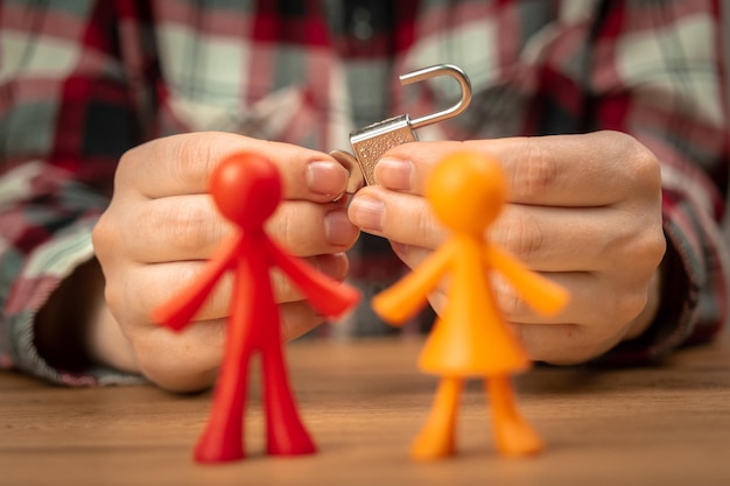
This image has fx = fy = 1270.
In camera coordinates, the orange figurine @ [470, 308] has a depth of 26 cm.
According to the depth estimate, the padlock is 33 cm from the camera.
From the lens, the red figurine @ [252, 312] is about 27 cm away.
